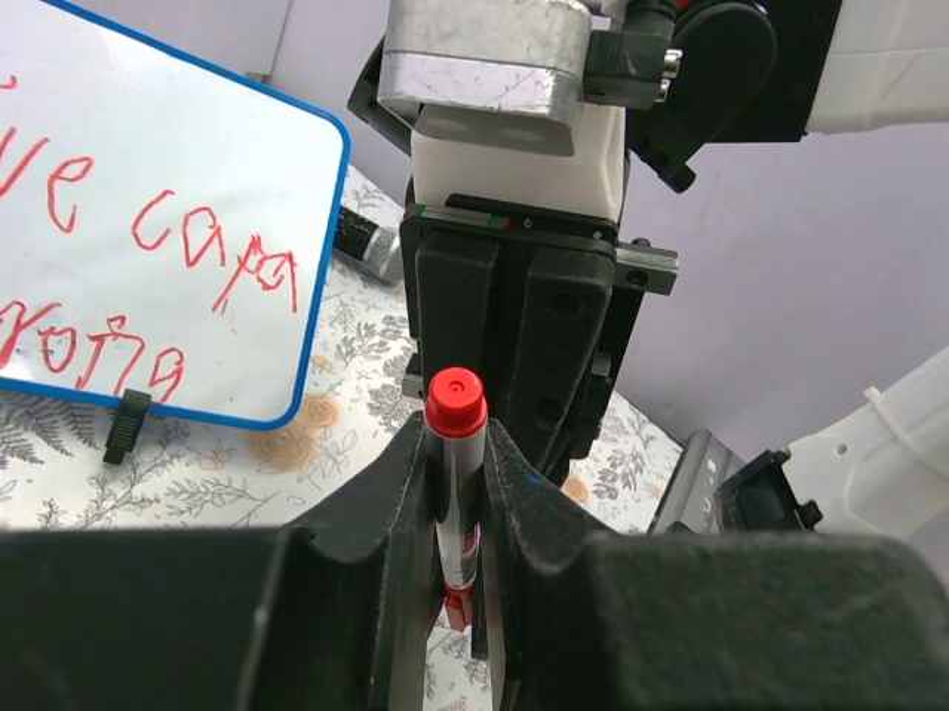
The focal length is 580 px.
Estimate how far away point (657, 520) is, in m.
0.508
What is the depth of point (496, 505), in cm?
8.8
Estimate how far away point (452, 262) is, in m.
0.153
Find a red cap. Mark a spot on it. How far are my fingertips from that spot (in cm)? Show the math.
Where the fingertips would meet: at (457, 431), depth ~ 14.9 cm
Red cap: at (455, 406), depth ~ 9.4 cm
Forward = object depth - fingertip depth = 9.4 - 14.9 = -5.5 cm
Right of the fingertips ~ 0.0 cm
Down from the fingertips ~ -1.1 cm
Total distance = sqrt(forward**2 + right**2 + down**2) = sqrt((-5.5)**2 + 0.0**2 + (-1.1)**2) = 5.6 cm
